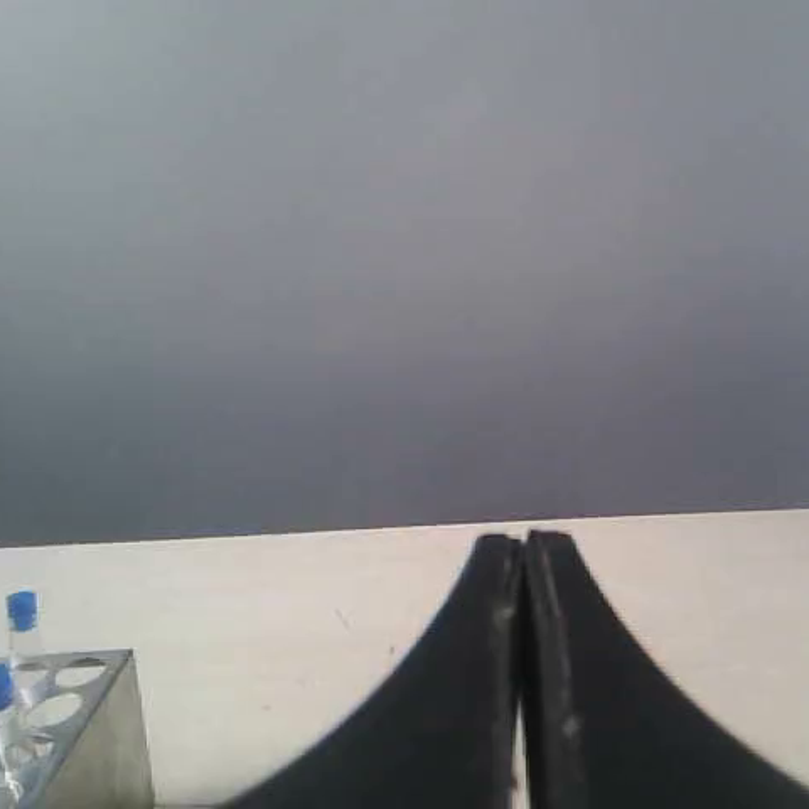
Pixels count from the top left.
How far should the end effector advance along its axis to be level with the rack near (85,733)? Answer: ~17.5 cm
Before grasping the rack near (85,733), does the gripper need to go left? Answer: yes
